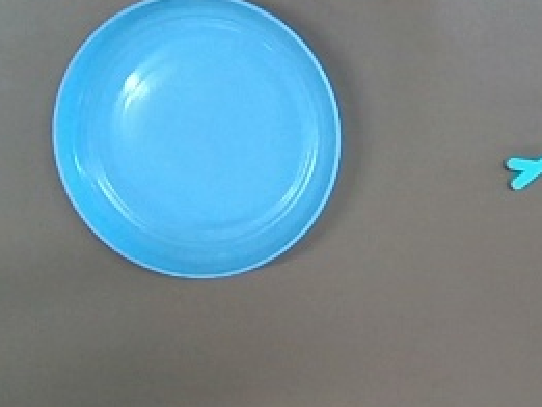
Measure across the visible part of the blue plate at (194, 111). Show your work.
Real size: about 19.6 cm
Edge pixels: (52, 134), (339, 134)
Apparent size = 339 - 52 = 287 px
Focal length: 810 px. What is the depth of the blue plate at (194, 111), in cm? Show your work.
Depth = focal length * real size / apparent size = 810 * 19.6 / 287 = 55.3 cm
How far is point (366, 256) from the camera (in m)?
0.59
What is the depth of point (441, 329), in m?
0.60
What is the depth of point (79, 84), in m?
0.55
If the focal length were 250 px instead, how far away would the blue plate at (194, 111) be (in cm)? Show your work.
Depth = focal length * real size / apparent size = 250 * 19.6 / 287 = 17.1 cm
